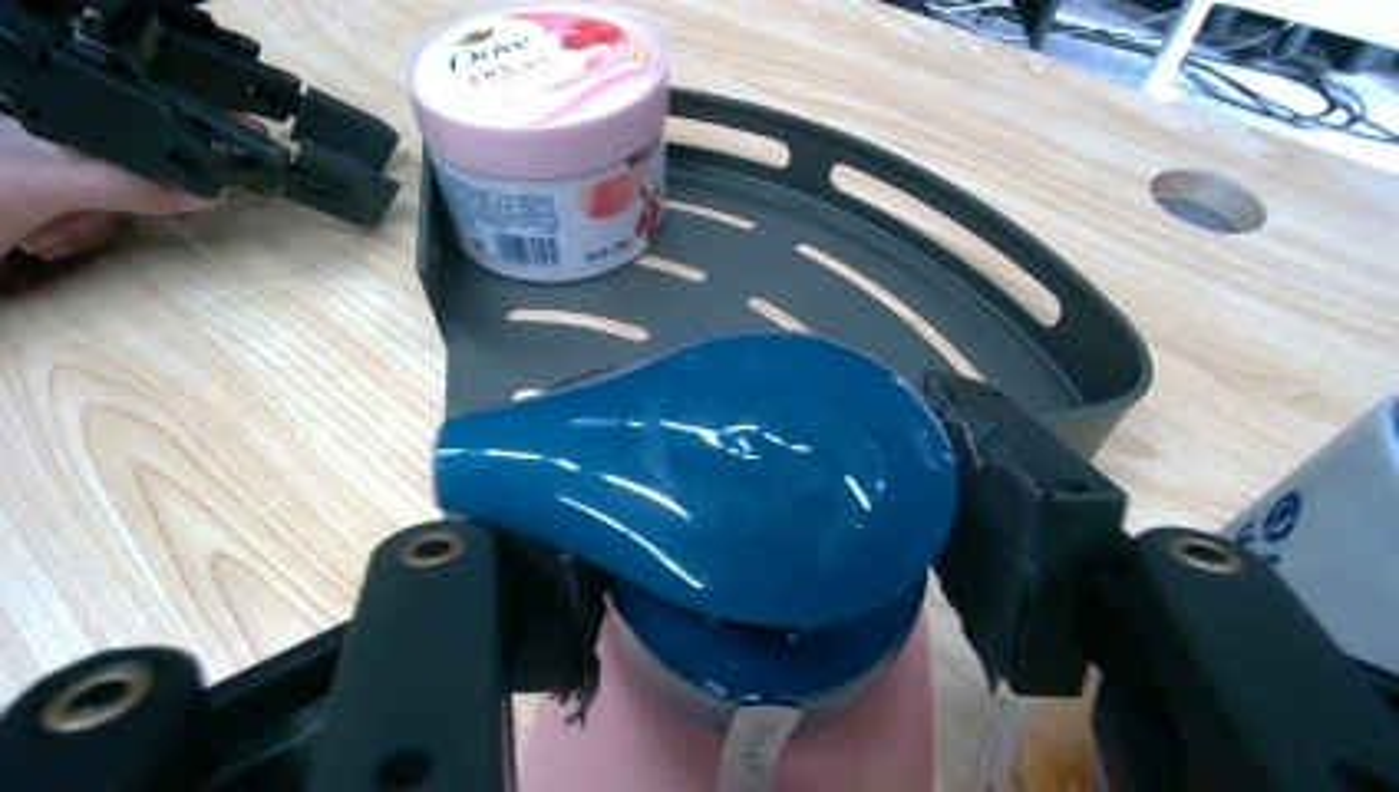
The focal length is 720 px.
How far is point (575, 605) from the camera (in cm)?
8.0
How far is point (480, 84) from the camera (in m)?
0.253
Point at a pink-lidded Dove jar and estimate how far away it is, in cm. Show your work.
Pixel: (536, 77)
Edge pixels: (427, 143), (661, 143)
Span in the image = 661 - 427 = 234 px
Actual span: about 8.4 cm
Distance = focal length * actual span / span in the image = 720 * 8.4 / 234 = 25.8 cm
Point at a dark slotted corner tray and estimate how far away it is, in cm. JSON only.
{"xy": [737, 272], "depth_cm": 29.8}
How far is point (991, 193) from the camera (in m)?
0.338
